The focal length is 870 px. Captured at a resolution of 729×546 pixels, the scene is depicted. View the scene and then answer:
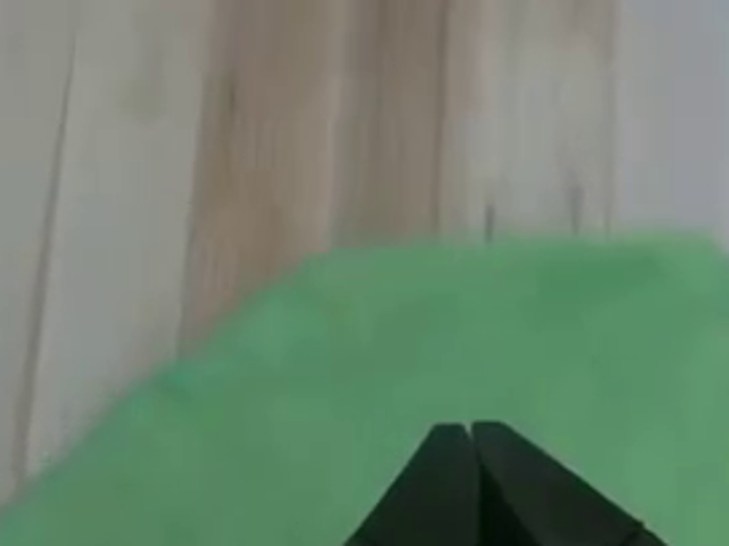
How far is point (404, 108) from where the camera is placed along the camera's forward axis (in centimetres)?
28.3

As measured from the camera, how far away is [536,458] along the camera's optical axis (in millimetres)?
93

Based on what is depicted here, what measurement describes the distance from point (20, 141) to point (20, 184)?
15 millimetres

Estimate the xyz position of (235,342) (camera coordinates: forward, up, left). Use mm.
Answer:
(271, -22, 40)

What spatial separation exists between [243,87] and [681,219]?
14.6cm

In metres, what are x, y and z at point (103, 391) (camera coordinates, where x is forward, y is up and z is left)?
(0.270, -0.037, 0.081)

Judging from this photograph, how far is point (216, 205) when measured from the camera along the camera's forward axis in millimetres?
280

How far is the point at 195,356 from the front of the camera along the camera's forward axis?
271mm

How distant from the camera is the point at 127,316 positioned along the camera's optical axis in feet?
0.90

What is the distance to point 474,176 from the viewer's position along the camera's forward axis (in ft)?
0.91

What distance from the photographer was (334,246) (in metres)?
0.28

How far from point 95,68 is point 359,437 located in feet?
0.49

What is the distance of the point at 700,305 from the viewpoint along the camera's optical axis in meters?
0.27

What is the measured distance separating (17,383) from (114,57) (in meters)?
0.11

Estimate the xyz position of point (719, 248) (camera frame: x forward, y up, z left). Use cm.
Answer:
(27.0, 0.7, -11.0)

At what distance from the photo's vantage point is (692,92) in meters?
0.28

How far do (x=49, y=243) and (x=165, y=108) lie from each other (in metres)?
0.06

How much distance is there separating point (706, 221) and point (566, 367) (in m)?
0.06
